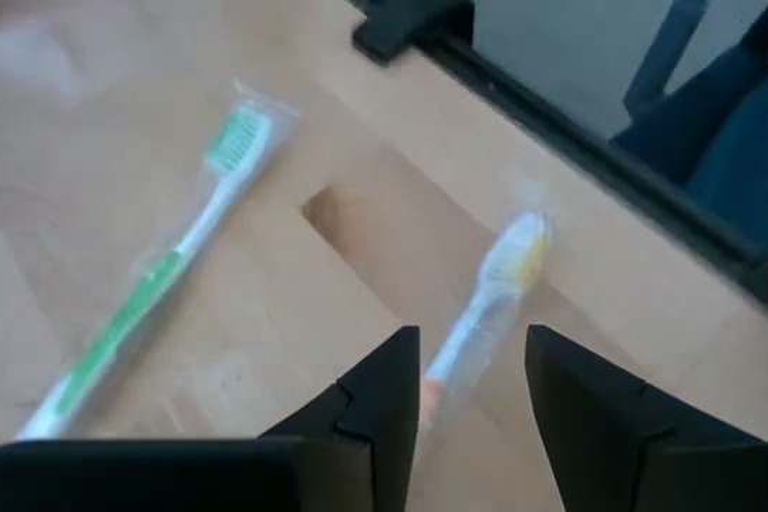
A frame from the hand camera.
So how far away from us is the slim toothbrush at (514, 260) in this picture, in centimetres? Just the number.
15.7
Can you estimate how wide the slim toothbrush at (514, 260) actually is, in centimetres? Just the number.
1.6
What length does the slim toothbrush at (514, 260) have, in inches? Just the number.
3.2
